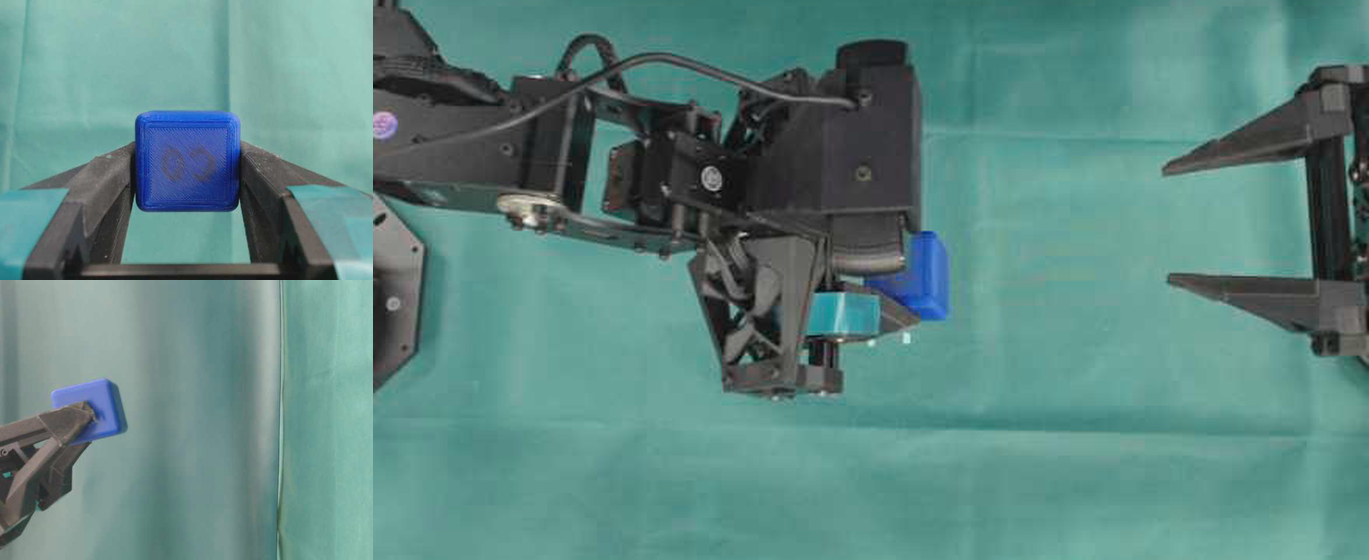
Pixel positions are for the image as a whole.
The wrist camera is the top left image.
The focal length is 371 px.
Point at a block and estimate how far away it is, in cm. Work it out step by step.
Position in the image: (187, 160)
Edges: (136, 161), (239, 161)
Size in pixels = 239 - 136 = 103 px
Real size ≈ 4.1 cm
Distance from the camera = focal length * real size / size in pixels = 371 * 4.1 / 103 = 14.8 cm
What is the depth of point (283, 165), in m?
0.13
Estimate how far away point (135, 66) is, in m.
0.44
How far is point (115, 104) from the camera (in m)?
0.43
